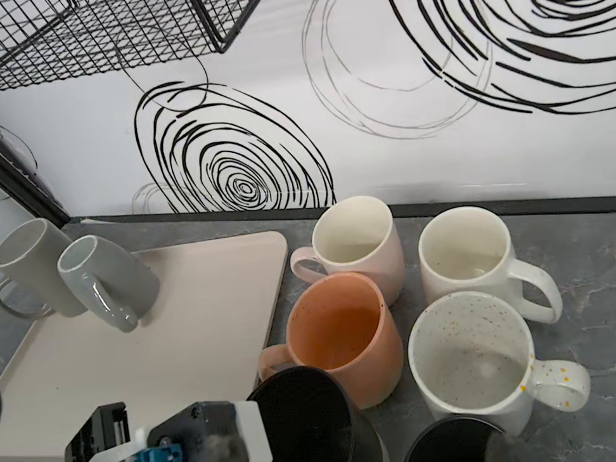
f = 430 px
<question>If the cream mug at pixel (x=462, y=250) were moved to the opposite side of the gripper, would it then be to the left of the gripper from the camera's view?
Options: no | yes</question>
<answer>yes</answer>
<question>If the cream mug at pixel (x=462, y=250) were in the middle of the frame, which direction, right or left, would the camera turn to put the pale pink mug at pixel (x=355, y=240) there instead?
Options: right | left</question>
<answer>left</answer>
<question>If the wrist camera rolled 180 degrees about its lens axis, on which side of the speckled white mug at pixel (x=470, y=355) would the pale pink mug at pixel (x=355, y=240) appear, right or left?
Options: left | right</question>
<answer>right</answer>
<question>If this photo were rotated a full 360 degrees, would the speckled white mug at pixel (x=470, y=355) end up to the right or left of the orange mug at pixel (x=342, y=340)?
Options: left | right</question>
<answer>right</answer>
